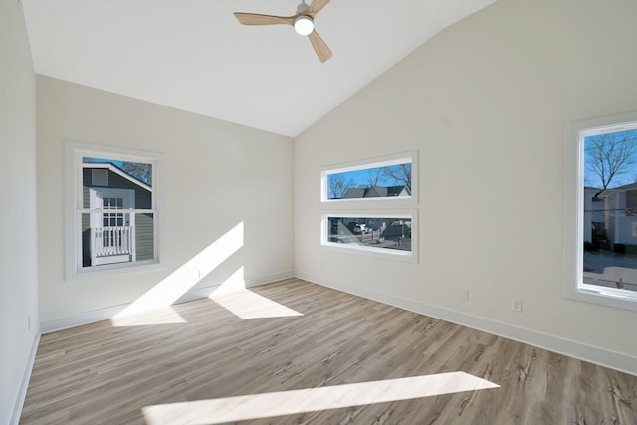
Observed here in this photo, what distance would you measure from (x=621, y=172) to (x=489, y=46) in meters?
1.80

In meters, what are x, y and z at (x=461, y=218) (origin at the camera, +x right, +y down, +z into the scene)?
(1.70, 0.07, 3.29)

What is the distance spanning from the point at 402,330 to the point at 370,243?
5.06ft

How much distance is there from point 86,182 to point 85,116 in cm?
78

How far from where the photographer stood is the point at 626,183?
8.02 feet

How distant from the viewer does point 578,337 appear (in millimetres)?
2555

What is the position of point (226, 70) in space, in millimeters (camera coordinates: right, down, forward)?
(-1144, -1769, 3424)

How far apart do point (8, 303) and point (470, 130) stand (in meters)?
4.24

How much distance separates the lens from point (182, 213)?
159 inches

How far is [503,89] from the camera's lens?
2961 mm

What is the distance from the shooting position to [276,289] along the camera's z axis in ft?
15.4

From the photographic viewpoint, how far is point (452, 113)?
3336mm

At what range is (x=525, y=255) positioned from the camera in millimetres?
2852

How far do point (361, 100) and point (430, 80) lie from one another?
1.08m

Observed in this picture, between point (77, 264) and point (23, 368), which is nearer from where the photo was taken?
point (23, 368)

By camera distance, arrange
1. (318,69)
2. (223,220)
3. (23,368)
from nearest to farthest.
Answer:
(23,368), (318,69), (223,220)

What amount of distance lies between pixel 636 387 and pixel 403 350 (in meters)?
1.72

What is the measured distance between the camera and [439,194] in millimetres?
3475

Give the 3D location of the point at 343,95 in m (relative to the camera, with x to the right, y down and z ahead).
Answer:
(0.40, -1.87, 4.39)

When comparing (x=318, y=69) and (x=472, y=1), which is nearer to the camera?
(x=472, y=1)

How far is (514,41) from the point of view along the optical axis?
2.88m

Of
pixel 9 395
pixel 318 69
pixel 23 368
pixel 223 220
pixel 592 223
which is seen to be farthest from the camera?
pixel 223 220

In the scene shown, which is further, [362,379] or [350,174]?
[350,174]
